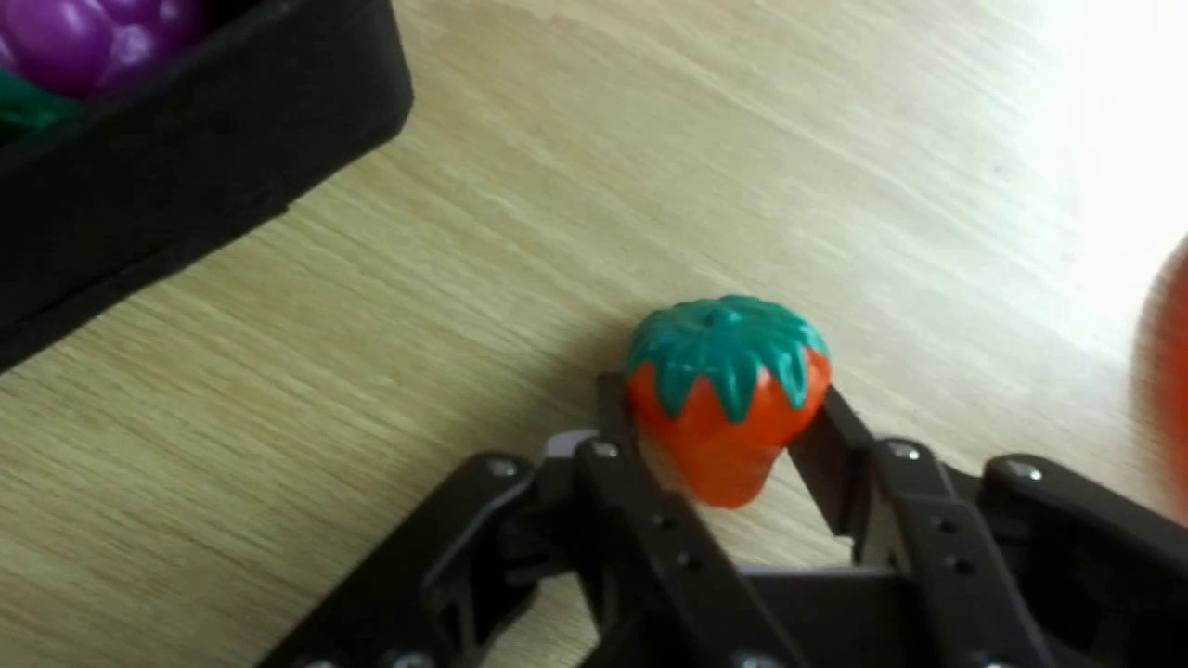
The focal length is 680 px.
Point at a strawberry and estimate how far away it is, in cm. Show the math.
Position in the image: (729, 408)
Edges: (637, 327), (792, 441)
Size in pixels = √((792 - 637)² + (441 - 327)²) = 192 px
True size ≈ 4.2 cm
Depth = focal length × true size / size in pixels = 680 × 4.2 / 192 = 14.9 cm
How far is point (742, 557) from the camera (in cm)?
17.5
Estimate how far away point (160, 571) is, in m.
0.152
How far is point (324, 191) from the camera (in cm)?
16.3
